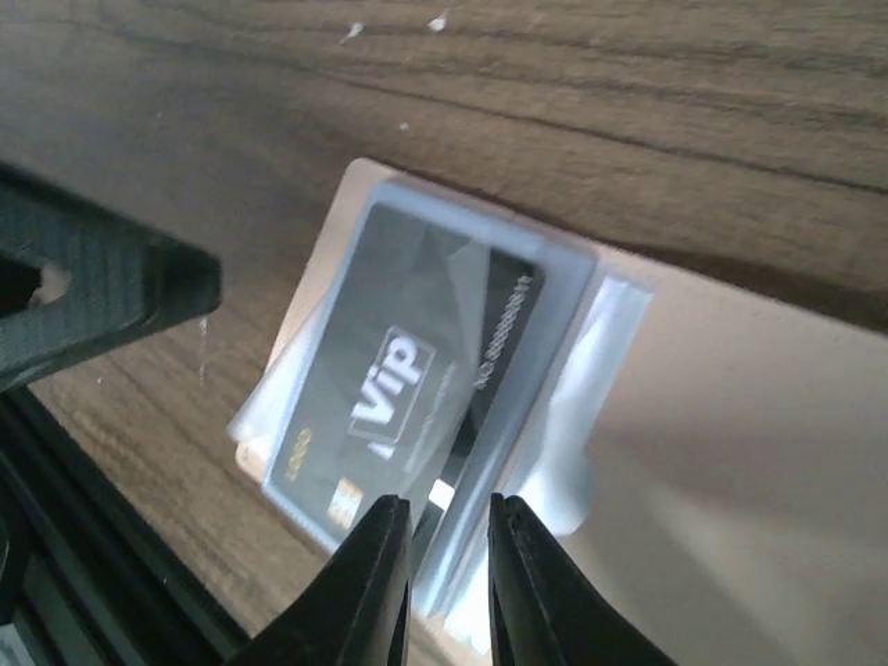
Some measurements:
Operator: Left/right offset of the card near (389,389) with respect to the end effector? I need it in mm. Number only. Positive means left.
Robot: 15
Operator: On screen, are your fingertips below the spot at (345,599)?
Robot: no
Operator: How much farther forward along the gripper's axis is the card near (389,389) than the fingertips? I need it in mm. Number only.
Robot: 46
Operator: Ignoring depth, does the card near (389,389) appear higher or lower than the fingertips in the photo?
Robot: higher
